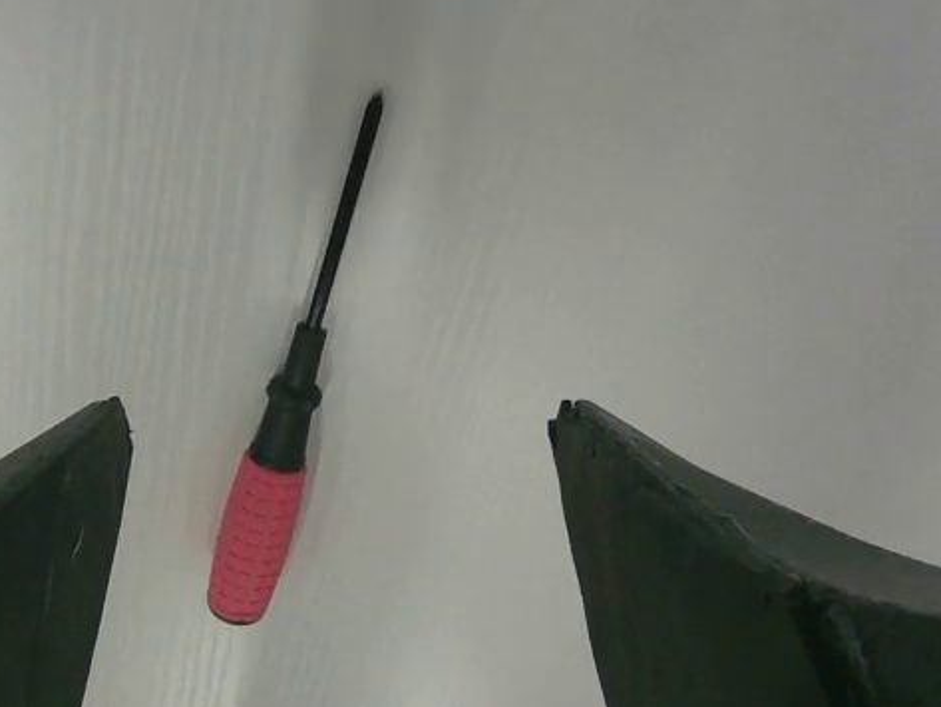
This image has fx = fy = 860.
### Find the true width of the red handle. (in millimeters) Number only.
21

